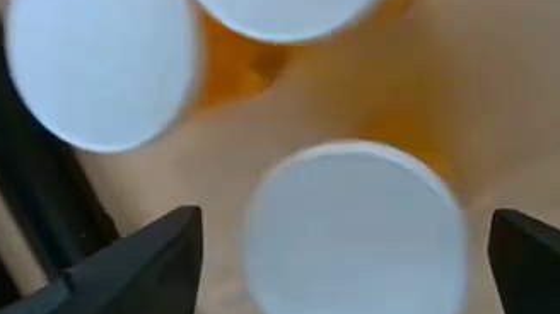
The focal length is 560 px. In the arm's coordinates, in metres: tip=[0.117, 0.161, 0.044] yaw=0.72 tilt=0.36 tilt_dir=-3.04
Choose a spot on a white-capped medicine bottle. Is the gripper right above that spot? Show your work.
White-capped medicine bottle: pixel (354, 251)
Going straight down, the gripper lands at: (358, 235)
Gap right in the picture ≈ -0.001 m
Gap up in the picture ≈ -0.002 m
Picture right, in the arm's axes = (cos(yaw), sin(yaw)) = (cos(0.72), sin(0.72)) = (0.752, 0.659)
Picture up, in the arm's axes = (-sin(yaw), cos(yaw)) = (-0.659, 0.752)
Move = gap right · picture right + gap up · picture up = -0.001 · (0.752, 0.659) + (-0.002) · (-0.659, 0.752) = (0.001, -0.002) m
Target = tip + move = (0.117, 0.161) + (0.001, -0.002) = (0.118, 0.159) m
Distance to move = √(0.001² + (-0.002)²) = 0.002 m
Lined up (within 0.02 m)? 0.002 < 0.02, so yes
